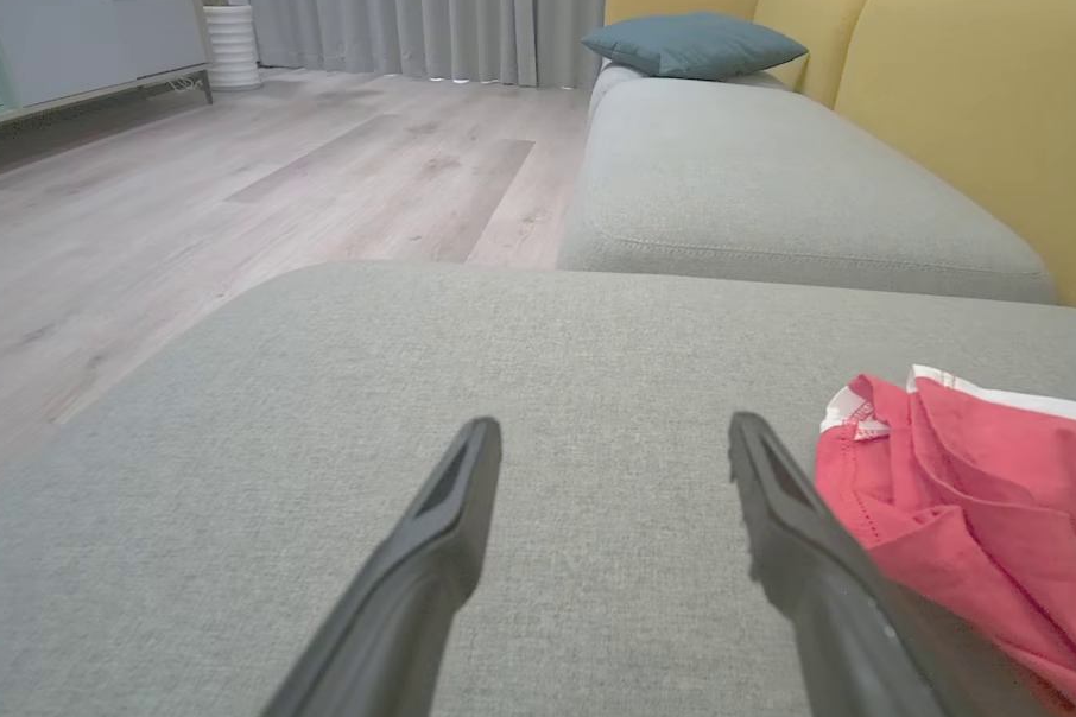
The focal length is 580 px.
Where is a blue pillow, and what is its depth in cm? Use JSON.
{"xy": [694, 44], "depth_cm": 152.3}
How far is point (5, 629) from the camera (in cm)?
19.1
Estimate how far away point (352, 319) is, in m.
0.367
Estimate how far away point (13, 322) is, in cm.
100.6
